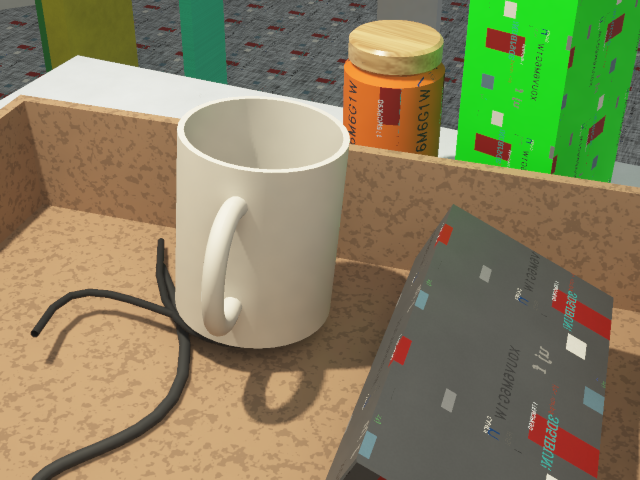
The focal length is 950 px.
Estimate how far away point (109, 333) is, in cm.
49.9
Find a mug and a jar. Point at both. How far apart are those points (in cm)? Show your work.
Mug: at (265, 215), depth ≈ 42.5 cm
Jar: at (394, 87), depth ≈ 54.5 cm
Offset in the image plane ≈ 10.1 cm
Depth offset = 54.5 − 42.5 = 12.0 cm
Total distance = √(offset in the image plane² + depth offset²) = √(10.1² + 12.0²) = 15.7 cm
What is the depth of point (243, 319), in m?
0.456
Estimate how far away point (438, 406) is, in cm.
35.8
